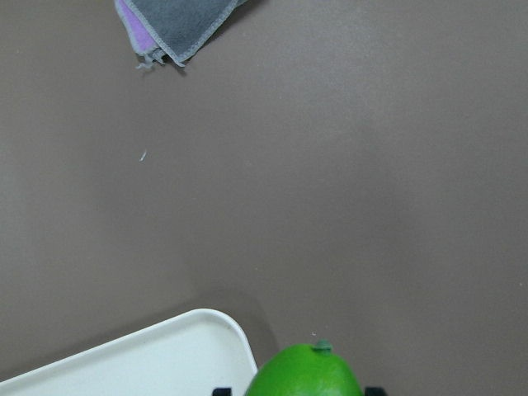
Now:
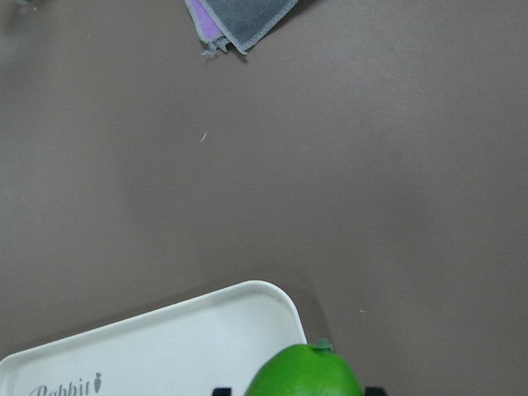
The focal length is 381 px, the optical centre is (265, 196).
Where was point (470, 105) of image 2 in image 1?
[415, 113]
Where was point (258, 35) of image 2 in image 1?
[195, 45]
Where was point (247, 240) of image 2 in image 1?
[194, 265]
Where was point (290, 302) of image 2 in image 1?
[239, 329]
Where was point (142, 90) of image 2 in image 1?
[76, 108]
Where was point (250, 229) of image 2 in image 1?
[196, 253]
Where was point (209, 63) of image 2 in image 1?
[145, 76]
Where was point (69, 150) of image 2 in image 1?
[2, 175]
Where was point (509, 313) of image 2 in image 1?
[462, 330]
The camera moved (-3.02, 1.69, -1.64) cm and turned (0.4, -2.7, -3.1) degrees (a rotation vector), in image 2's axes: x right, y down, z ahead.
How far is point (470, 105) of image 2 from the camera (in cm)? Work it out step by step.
In image 1: (415, 113)
Lens distortion: small
Without the rotation = (415, 113) rotated by (-0.4, 2.7, 3.1) degrees = (440, 123)
Disparity in x = 440 - 470 = -30 px
Pixels from centre = 440 - 265 = 175 px
Depth = (focal length * move right - pixels from centre * move ahead) / disparity = (381 * (-3.02) - 175 * (-1.64)) / (-30) = (-1150.62 - (-287)) / (-30) = -863.62 / (-30) = 28.8 cm
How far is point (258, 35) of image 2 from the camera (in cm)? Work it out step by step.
In image 1: (195, 45)
Lens distortion: small
Without the rotation = (195, 45) rotated by (-0.4, 2.7, 3.1) degrees = (222, 46)
Disparity in x = 222 - 258 = -36 px
Pixels from centre = 222 - 265 = -43 px
Depth = (focal length * move right - pixels from centre * move ahead) / disparity = (381 * (-3.02) - (-43) * (-1.64)) / (-36) = (-1150.62 - 70.52) / (-36) = -1221.14 / (-36) = 33.9 cm
